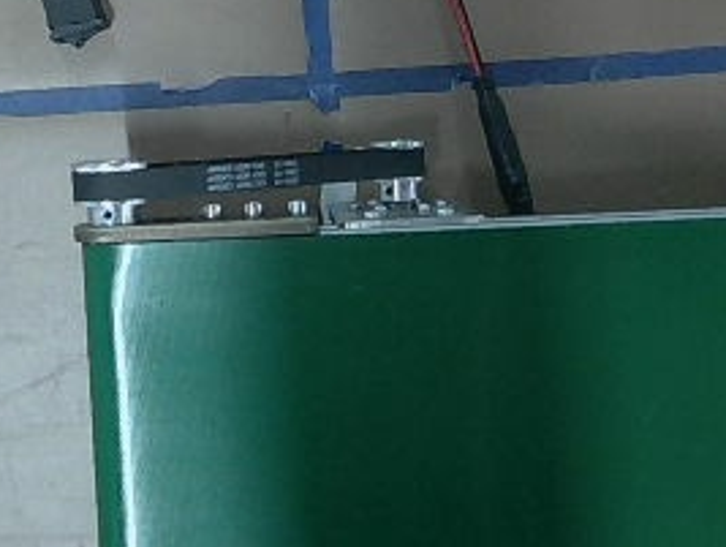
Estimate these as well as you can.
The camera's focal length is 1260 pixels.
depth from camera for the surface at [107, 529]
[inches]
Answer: about 16.8 inches
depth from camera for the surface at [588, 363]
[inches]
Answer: about 16.9 inches
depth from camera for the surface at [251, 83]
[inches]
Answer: about 18.7 inches
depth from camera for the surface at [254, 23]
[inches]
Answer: about 18.6 inches
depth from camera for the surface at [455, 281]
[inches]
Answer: about 16.6 inches
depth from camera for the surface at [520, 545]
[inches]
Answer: about 17.2 inches
